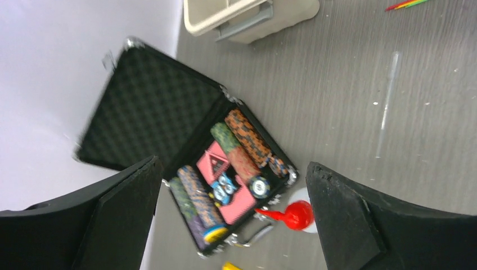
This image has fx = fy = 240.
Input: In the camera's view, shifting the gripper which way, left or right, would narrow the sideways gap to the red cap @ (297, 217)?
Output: Right
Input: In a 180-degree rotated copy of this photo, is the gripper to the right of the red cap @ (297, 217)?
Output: Yes
